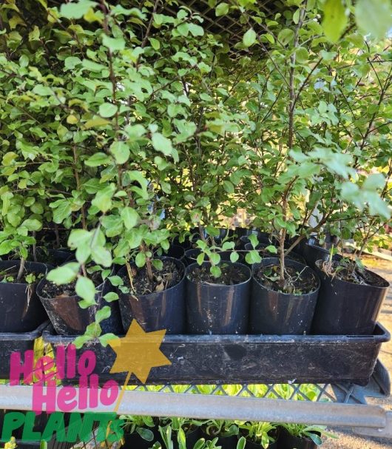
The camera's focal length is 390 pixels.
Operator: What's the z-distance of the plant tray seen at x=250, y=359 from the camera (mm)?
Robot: 423mm.
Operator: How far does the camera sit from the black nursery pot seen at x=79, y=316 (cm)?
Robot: 41.4cm.
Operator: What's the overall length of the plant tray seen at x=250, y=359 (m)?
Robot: 0.344m.
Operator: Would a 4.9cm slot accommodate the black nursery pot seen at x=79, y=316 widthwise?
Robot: No.
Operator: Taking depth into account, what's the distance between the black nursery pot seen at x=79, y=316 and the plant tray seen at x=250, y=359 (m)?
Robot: 0.188m.
